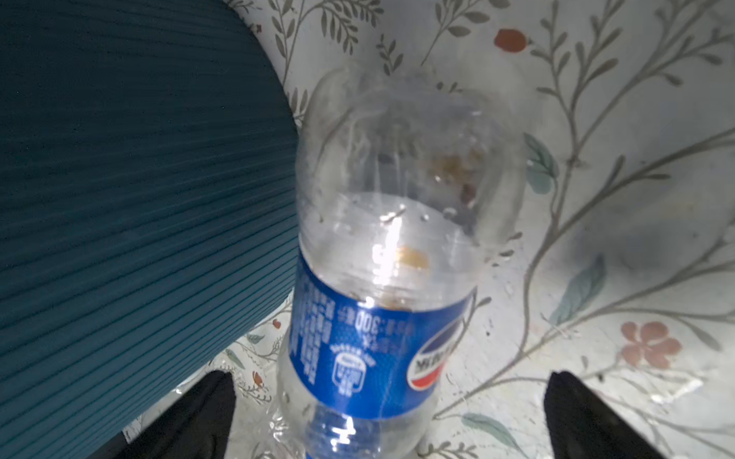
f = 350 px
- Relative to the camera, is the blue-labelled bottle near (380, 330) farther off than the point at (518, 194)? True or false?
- false
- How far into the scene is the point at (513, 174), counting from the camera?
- 109 millimetres
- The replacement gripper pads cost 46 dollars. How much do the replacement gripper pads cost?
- 46 dollars
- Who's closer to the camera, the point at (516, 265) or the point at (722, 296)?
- the point at (722, 296)
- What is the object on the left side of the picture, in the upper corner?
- It is a dark teal object with a ridged surface, but exactly what it is isn't clear.
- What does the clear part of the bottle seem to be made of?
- Transparent plastic
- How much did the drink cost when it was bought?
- Can't tell from the photo
